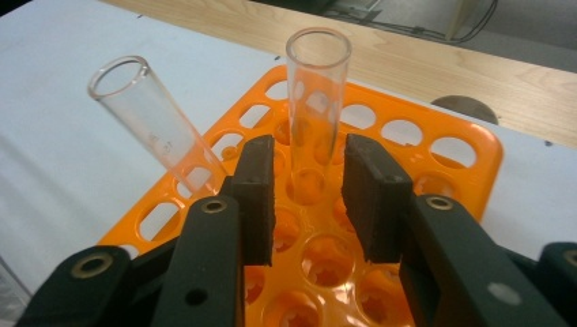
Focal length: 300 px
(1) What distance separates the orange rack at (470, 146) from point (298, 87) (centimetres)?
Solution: Just about 10.2 cm.
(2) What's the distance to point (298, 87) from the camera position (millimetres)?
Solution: Point (298, 87) sits about 64 mm away.
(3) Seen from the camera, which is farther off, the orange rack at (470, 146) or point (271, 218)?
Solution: the orange rack at (470, 146)
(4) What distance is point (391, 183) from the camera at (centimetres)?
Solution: Roughly 7.2 cm from the viewpoint.
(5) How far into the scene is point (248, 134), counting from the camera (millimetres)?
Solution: I'd estimate 145 mm.
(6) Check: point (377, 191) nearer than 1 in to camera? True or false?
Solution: false
